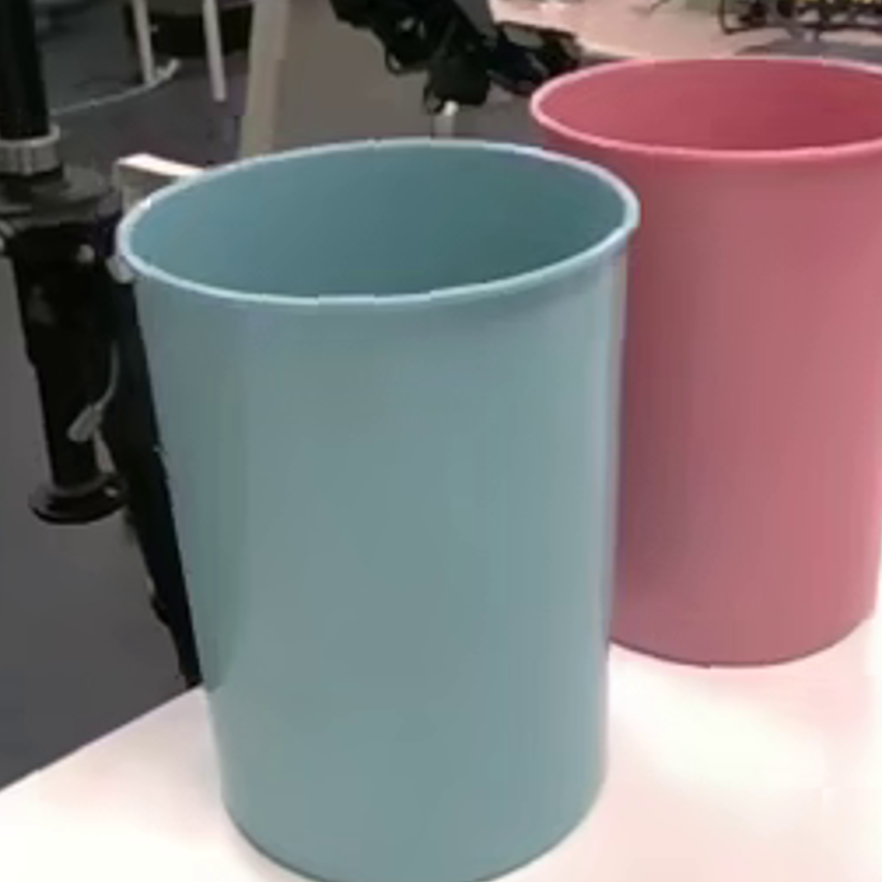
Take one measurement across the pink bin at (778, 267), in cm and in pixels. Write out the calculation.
True size ≈ 26.2 cm
Edges: (740, 62), (760, 660)
Apparent size = √((760 − 740)² + (660 − 62)²) = 598 px
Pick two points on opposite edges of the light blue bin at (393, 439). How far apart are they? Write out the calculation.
True size ≈ 14.1 cm
Edges: (176, 514), (610, 514)
Apparent size = 610 − 176 = 434 px
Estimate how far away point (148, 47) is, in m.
5.547
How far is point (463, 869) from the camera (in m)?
0.475
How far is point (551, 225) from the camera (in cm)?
48.3
